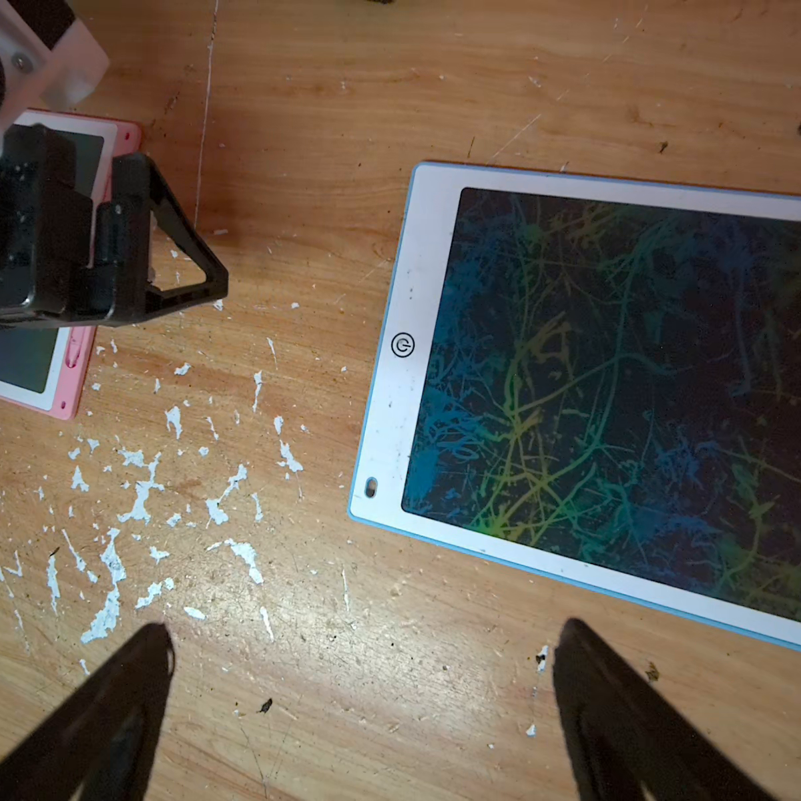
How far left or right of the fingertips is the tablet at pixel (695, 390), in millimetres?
Right 155 mm.

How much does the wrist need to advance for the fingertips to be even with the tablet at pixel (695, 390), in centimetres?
13.0 cm.

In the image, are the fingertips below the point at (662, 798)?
No.

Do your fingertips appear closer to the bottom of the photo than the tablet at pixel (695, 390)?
Yes.

